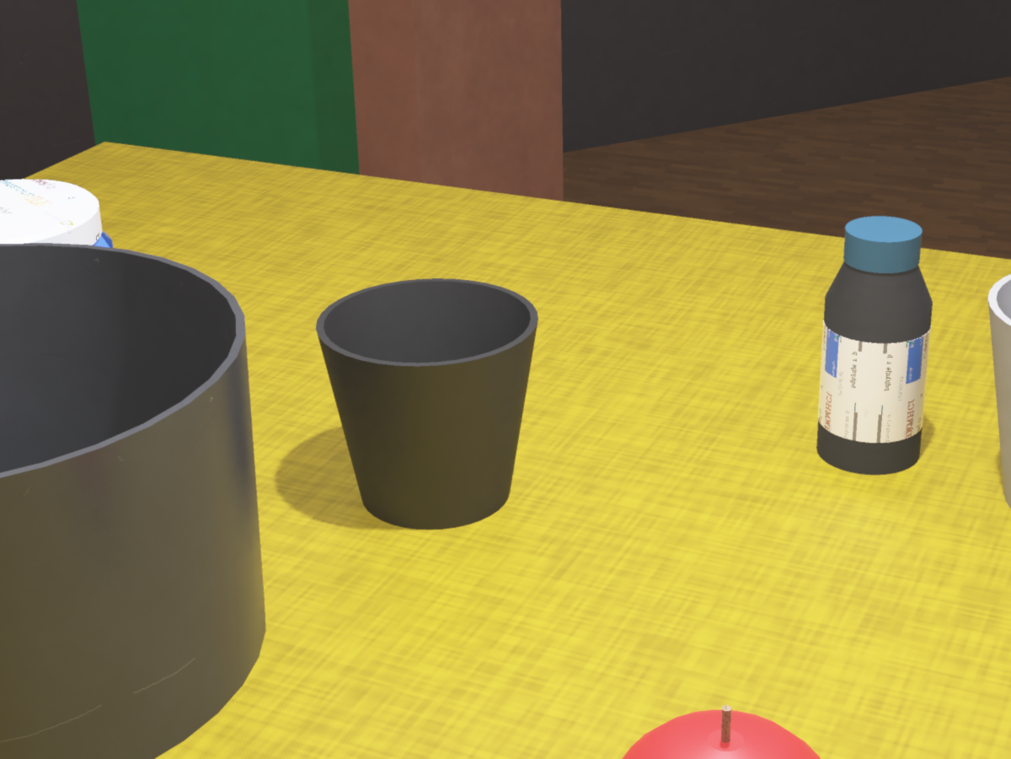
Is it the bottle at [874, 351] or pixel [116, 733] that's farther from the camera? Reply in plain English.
Looking at the bottle at [874, 351] and pixel [116, 733], the one further back is the bottle at [874, 351].

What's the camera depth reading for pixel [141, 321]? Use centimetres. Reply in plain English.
The depth of pixel [141, 321] is 64.9 centimeters.

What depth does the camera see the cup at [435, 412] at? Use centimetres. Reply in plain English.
The cup at [435, 412] has a depth from the camera of 64.6 centimeters.

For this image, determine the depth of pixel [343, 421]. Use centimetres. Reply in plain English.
The distance from the camera to pixel [343, 421] is 67.4 centimeters.

